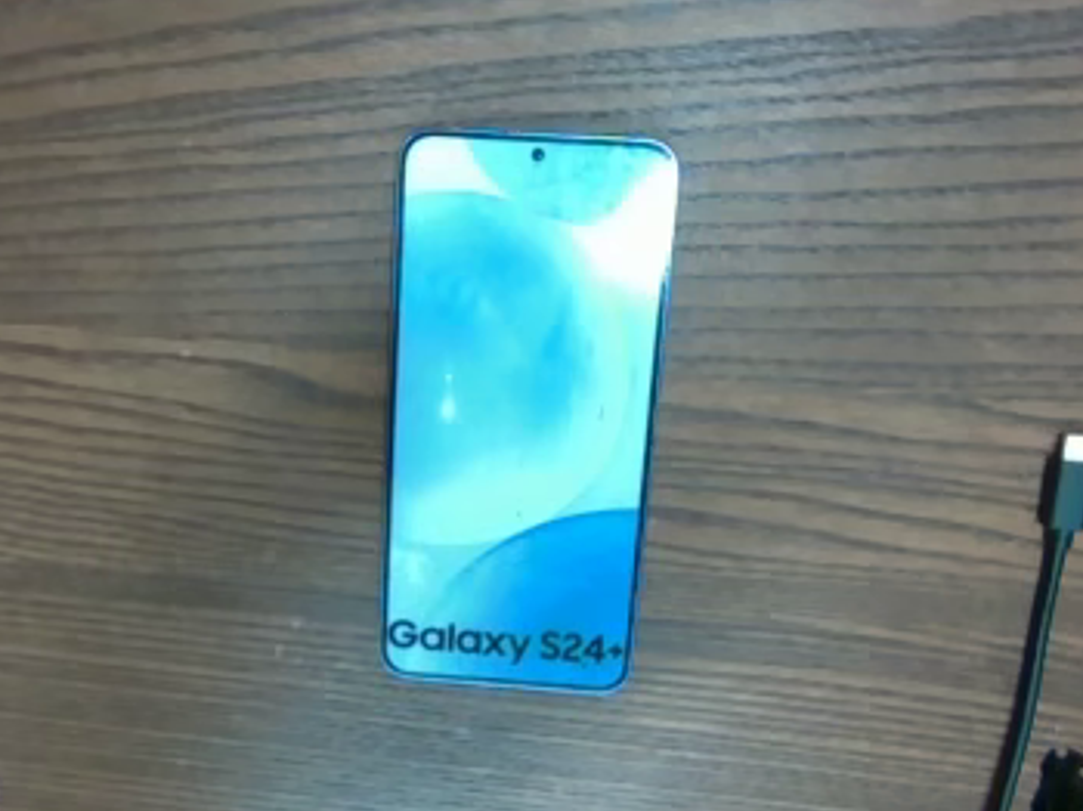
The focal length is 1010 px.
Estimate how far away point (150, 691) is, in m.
0.319
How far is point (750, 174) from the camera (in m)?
0.275
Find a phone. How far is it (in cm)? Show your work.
Pixel: (530, 208)
Opposite edges: (507, 683), (541, 133)
Size in the image = sqrt((541 - 507)^2 + (683 - 133)^2) = 551 px
True size: about 15.6 cm
Depth = focal length * true size / size in the image = 1010 * 15.6 / 551 = 28.6 cm
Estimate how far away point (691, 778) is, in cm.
31.5
